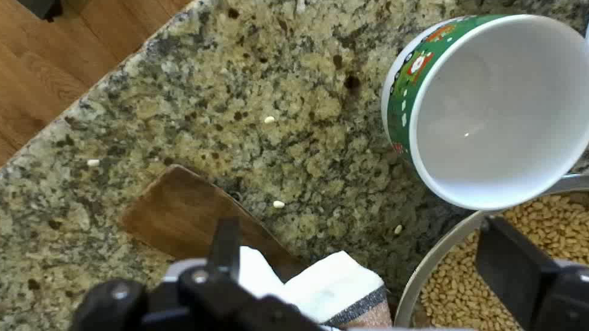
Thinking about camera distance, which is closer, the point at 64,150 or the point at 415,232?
the point at 64,150

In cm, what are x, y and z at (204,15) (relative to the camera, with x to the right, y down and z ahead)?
(-6.4, -10.6, 31.3)

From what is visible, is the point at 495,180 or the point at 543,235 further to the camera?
the point at 543,235

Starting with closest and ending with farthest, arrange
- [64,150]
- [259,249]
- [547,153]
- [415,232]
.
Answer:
[547,153]
[64,150]
[259,249]
[415,232]

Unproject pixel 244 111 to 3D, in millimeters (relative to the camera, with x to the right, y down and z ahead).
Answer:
(-38, -42, 339)

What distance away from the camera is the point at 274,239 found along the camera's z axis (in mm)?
370

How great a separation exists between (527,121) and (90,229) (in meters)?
0.344

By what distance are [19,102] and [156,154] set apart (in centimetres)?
100.5

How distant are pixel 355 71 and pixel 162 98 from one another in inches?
5.75

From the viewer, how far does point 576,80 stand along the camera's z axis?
0.922ft

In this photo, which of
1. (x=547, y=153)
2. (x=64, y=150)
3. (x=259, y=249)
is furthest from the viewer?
(x=259, y=249)

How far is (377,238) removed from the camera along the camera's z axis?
395mm

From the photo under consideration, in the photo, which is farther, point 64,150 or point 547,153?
point 64,150

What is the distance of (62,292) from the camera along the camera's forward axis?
1.208 feet

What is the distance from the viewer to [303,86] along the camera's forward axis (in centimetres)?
33.9

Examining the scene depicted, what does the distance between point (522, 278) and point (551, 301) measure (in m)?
0.037

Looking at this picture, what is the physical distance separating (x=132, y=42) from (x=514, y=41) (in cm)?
104.1

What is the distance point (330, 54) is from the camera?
334 mm

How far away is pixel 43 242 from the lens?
351 mm

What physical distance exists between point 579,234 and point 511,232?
30.0cm

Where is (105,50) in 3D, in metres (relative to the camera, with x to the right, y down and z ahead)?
(-0.484, -0.293, 1.123)

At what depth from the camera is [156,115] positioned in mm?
331

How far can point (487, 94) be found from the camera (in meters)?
0.346
